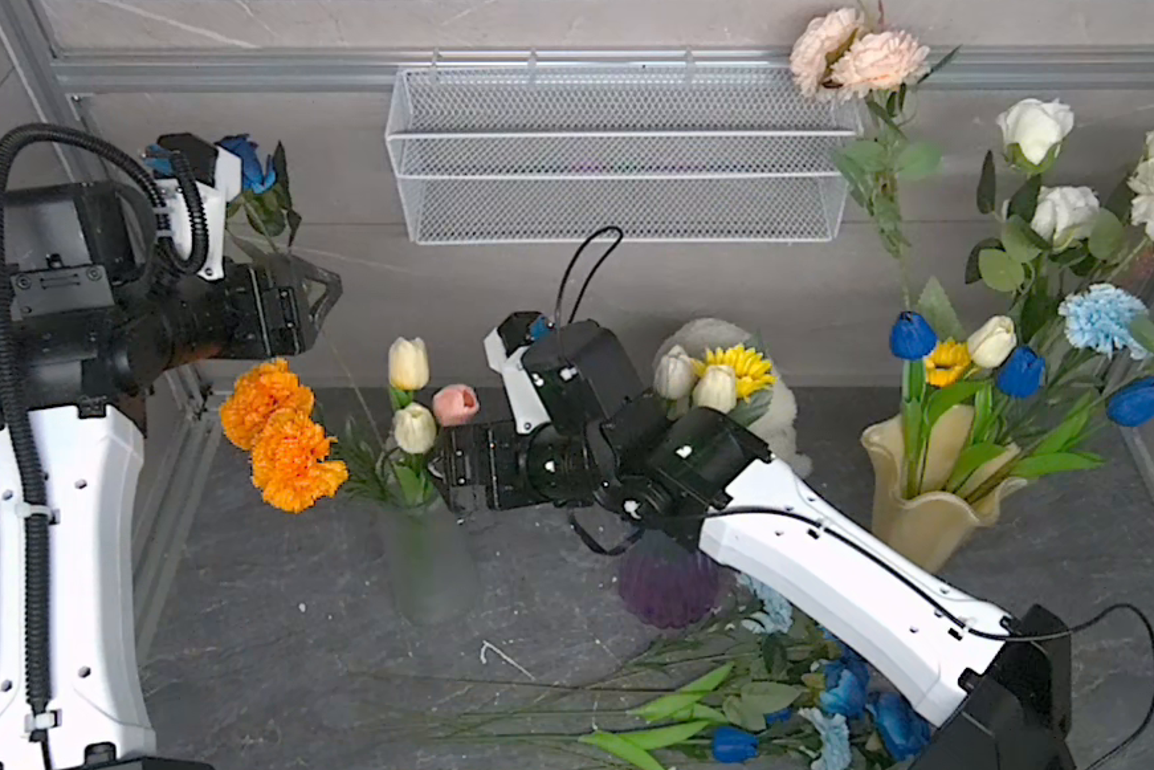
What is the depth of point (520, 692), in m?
0.964
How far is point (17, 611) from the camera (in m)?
0.452
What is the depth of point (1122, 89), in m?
0.969
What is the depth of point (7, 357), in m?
0.491
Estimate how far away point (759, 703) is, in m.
0.919
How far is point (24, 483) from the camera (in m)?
0.469
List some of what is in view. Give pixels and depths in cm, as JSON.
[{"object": "peach carnation top", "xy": [831, 56], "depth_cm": 82.3}, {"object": "blue tulip right vase", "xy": [1140, 403], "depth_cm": 75.5}, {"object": "clear glass vase", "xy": [436, 566], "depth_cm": 104.4}, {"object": "yellow sunflower centre vase", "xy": [753, 370], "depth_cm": 85.7}]
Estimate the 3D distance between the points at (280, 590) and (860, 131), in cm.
74.5
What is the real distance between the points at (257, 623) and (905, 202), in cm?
76.6
